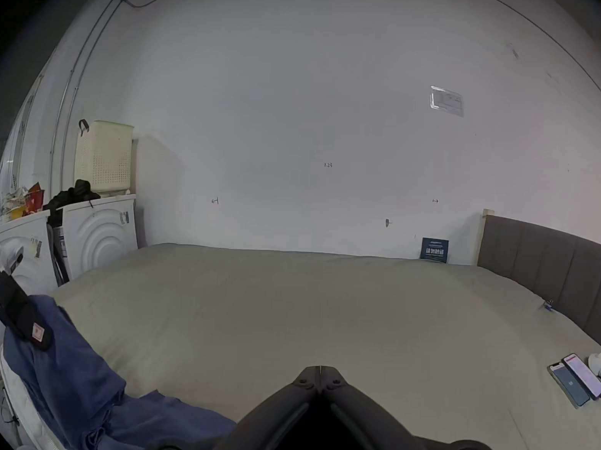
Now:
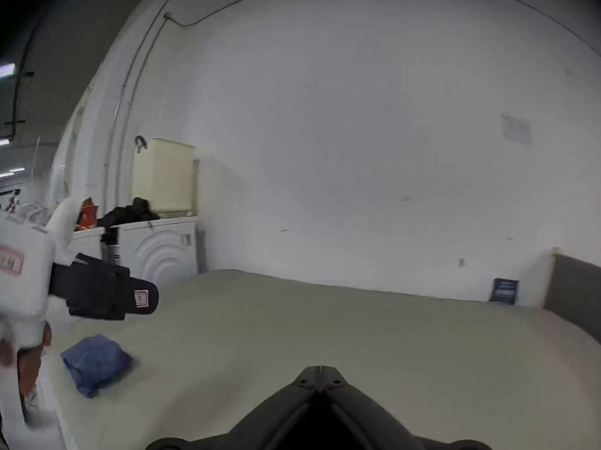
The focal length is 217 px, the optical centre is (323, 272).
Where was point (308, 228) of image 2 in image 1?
[238, 196]
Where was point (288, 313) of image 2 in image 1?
[216, 273]
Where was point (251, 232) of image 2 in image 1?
[185, 205]
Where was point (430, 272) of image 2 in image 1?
[358, 232]
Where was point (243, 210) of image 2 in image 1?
[177, 184]
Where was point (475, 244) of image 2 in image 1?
[403, 205]
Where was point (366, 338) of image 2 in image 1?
[287, 288]
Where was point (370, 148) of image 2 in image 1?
[299, 118]
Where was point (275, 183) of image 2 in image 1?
[208, 155]
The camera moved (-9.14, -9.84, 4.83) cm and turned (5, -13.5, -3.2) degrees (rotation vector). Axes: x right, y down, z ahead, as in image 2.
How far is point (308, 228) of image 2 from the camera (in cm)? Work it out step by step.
In image 1: (238, 196)
Lens distortion: too large to triangulate
Depth by eye: about 116.4 cm
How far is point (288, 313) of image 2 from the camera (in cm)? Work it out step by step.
In image 1: (216, 273)
Lens distortion: too large to triangulate
Depth by eye: about 81.9 cm
